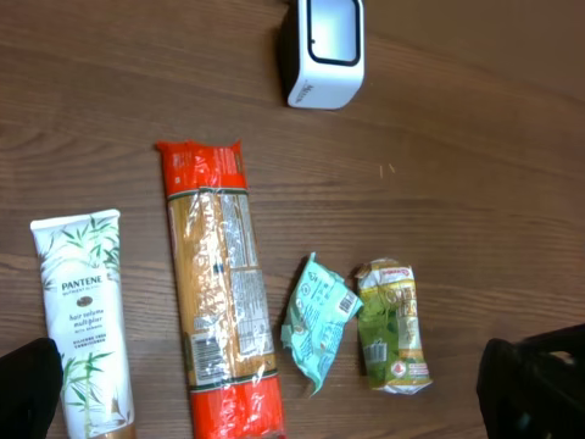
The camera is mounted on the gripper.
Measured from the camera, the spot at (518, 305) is 58 centimetres away.
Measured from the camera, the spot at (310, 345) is 39 centimetres away.
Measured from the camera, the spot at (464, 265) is 55 centimetres away.
